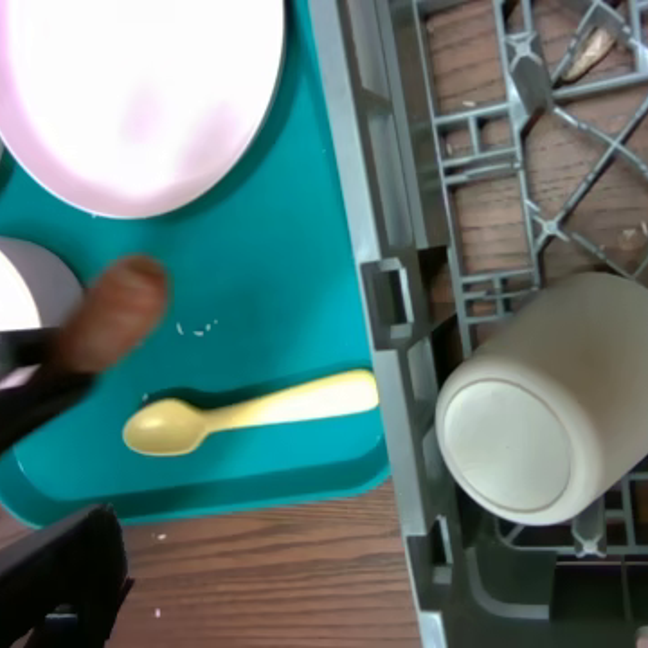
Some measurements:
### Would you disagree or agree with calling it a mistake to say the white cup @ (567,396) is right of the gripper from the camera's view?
Disagree.

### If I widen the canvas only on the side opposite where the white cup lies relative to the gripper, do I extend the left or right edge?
Left.

